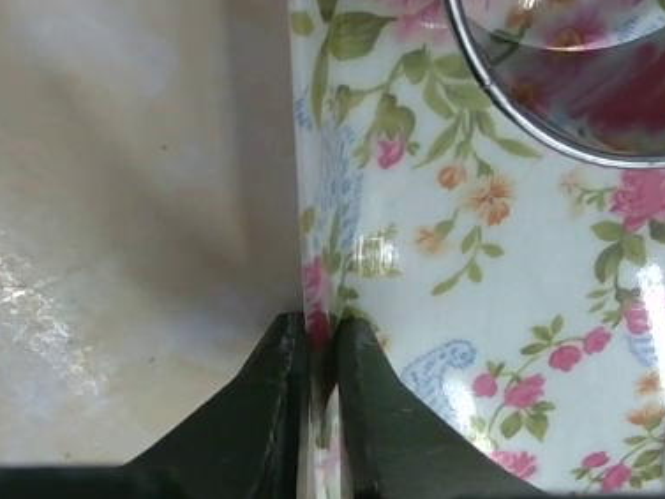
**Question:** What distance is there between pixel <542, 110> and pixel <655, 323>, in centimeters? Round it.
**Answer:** about 7 centimetres

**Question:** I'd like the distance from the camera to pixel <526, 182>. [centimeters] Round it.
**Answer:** about 14 centimetres

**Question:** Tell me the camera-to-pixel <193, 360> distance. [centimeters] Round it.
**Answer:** about 15 centimetres

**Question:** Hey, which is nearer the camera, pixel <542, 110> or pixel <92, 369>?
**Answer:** pixel <542, 110>

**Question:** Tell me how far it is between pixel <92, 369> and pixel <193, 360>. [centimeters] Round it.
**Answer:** about 2 centimetres

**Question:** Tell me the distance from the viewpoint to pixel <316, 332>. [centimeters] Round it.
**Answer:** about 14 centimetres

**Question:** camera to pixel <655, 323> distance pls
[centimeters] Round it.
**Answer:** about 16 centimetres

